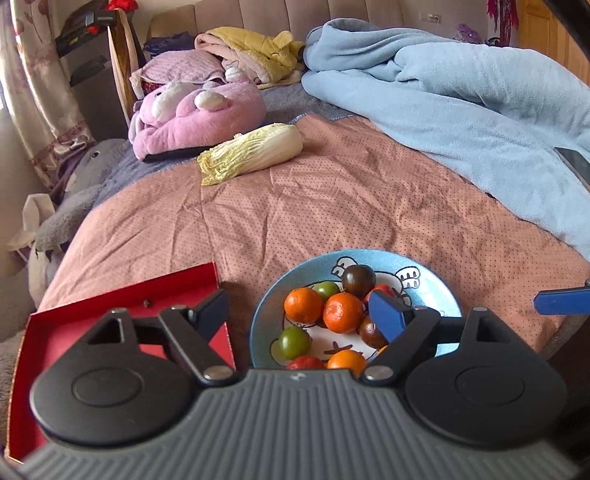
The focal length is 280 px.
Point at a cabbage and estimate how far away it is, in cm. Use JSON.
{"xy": [254, 153], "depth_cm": 48.9}
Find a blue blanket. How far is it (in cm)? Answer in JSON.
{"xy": [461, 103], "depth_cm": 41.2}
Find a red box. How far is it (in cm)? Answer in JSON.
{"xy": [92, 314], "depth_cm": 28.3}
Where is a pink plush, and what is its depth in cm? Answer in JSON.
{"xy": [199, 111], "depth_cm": 55.6}
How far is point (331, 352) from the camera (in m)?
0.244
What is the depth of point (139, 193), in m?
0.499
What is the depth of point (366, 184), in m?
0.431
